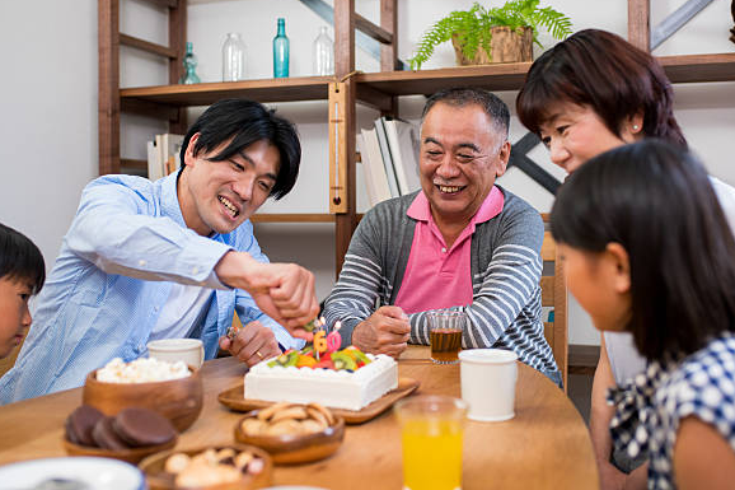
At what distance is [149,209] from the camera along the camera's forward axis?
179cm

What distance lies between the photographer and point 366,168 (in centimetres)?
290

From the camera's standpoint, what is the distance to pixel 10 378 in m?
1.58

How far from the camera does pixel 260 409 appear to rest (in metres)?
1.16

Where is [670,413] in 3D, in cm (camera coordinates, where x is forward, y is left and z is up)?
(81, -35, -19)

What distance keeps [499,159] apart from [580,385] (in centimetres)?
141

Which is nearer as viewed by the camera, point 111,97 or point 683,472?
point 683,472

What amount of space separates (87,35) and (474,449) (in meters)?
2.81

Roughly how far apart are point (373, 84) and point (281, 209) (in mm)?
794

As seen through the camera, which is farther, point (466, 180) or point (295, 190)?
point (295, 190)

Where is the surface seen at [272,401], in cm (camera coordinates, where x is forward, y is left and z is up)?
(118, 16, -26)

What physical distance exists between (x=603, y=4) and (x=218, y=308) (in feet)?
6.83

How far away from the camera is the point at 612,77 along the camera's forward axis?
142cm

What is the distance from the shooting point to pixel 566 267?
99 cm

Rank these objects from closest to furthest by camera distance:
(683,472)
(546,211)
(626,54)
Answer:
(683,472) → (626,54) → (546,211)

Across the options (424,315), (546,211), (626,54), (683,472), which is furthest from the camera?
(546,211)

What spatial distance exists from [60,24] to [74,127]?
434mm

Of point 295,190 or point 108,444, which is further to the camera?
point 295,190

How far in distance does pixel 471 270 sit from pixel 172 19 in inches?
89.0

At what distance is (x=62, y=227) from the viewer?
3022mm

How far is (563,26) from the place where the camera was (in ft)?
8.95

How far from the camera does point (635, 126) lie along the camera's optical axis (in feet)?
4.81

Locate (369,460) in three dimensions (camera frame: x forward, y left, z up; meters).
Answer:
(0.95, 0.00, -0.29)
